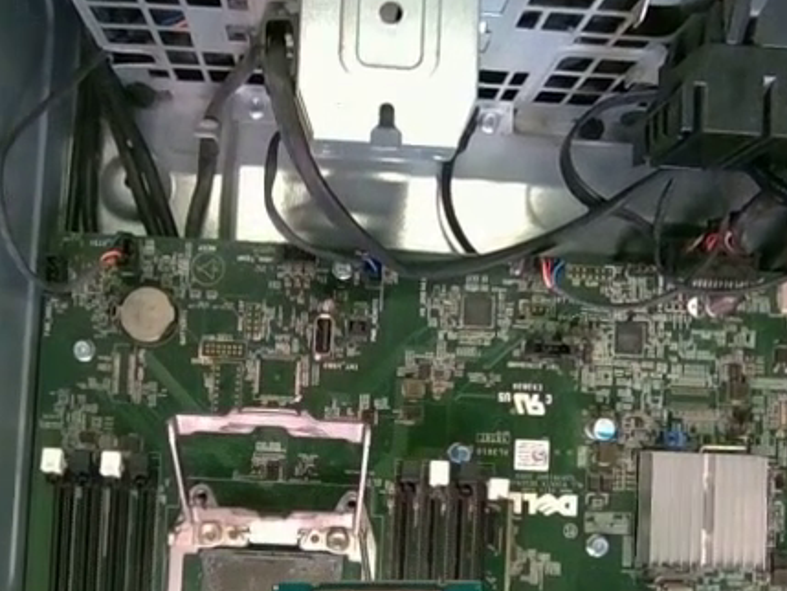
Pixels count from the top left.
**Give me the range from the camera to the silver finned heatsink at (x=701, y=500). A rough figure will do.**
26 centimetres

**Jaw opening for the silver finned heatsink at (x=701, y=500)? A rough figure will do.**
5 centimetres

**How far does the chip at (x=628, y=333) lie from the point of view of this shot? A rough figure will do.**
28 centimetres

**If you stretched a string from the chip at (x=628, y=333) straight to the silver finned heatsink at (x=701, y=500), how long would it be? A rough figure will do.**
7 centimetres

